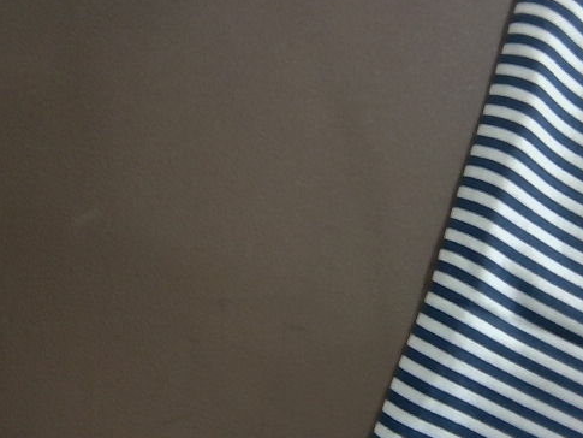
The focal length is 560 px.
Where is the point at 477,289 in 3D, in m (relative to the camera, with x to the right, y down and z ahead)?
(0.053, 0.020, 0.157)

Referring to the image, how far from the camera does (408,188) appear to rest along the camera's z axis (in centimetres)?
15.8

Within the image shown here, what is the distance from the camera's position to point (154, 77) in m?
0.15

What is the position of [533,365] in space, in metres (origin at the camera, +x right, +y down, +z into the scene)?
(0.068, 0.041, 0.157)

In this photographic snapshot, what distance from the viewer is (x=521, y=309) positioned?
0.517 feet

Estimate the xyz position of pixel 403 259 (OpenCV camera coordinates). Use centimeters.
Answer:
(3.1, 1.1, 15.7)

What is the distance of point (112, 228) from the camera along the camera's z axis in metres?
0.15

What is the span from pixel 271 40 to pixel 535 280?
0.334 feet

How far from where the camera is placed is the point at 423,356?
155 millimetres

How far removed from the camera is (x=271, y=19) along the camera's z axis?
0.16 meters

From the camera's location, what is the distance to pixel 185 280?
0.15 metres

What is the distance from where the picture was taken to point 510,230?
0.520 ft

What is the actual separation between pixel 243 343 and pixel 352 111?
0.07m

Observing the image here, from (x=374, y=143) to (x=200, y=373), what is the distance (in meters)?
0.08

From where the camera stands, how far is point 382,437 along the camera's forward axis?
0.500 ft

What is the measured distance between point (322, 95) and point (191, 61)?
3.8 cm

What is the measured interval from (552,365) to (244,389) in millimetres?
87
